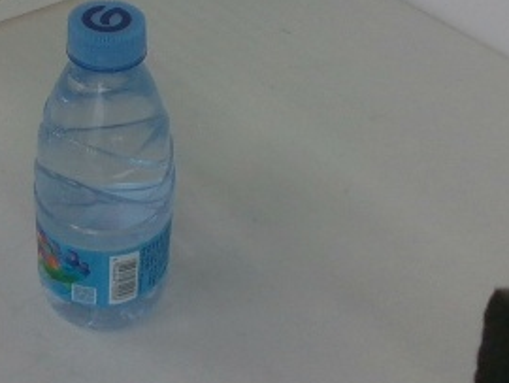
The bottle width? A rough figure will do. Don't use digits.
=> two inches
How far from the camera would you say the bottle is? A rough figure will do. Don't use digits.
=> fourteen inches
